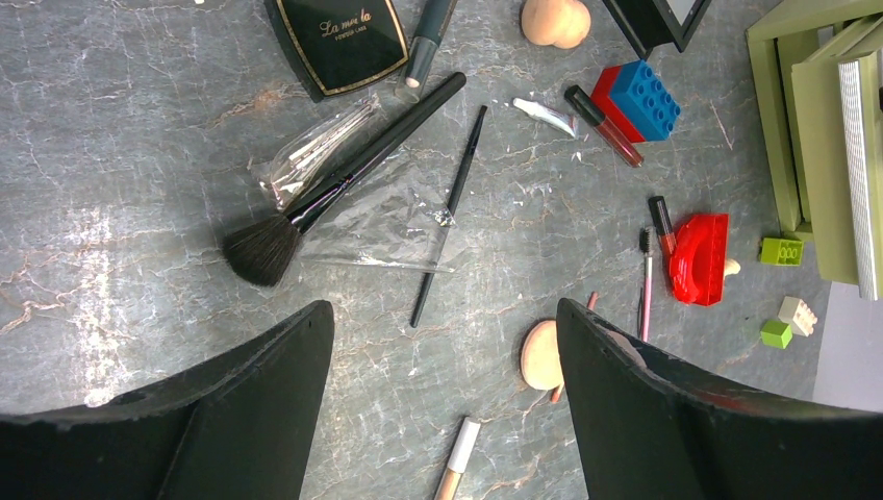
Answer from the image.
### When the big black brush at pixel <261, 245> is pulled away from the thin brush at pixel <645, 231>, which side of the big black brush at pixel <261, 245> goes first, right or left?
left

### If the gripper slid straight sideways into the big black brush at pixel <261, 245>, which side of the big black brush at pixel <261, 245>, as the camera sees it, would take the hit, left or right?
right

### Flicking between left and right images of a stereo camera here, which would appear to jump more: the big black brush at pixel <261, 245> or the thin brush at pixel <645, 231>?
the big black brush

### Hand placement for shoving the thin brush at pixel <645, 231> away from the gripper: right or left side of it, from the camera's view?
left

